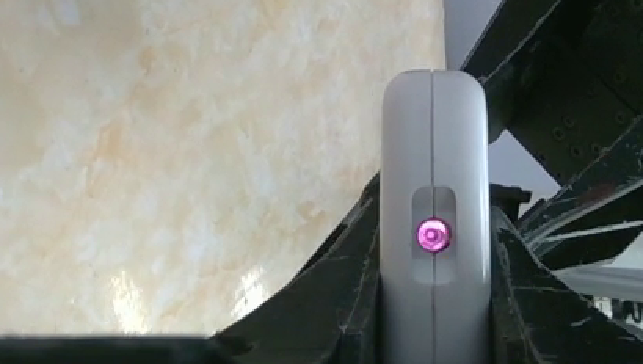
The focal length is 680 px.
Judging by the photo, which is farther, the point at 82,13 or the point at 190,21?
the point at 190,21

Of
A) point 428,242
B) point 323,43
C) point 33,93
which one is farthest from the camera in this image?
point 323,43

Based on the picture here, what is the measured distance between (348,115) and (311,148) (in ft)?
0.24

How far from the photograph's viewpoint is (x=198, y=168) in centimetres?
42.4

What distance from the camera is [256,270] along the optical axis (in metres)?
0.49

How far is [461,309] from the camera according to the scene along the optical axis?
9.6cm

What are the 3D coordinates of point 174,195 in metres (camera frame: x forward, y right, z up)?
(0.407, -0.081, -0.007)

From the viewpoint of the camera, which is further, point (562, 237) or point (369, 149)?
point (369, 149)

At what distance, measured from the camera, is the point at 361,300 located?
9.5 cm

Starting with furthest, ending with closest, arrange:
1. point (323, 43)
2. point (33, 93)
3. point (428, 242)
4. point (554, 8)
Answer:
point (323, 43), point (33, 93), point (554, 8), point (428, 242)

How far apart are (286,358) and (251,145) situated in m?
0.41

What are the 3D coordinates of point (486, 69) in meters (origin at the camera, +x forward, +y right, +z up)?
(0.217, 0.055, 0.037)

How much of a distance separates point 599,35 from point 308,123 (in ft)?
1.12

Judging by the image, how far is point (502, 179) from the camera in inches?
36.39

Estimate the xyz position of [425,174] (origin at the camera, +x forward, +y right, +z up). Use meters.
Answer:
(0.100, 0.016, 0.001)

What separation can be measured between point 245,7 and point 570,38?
268mm

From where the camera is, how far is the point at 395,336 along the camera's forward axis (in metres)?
0.10

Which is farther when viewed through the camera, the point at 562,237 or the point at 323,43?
the point at 323,43

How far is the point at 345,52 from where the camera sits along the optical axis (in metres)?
0.58

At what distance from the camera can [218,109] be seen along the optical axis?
434mm

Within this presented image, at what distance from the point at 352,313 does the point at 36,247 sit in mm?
269

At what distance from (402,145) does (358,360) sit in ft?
0.11

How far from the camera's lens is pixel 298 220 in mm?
543
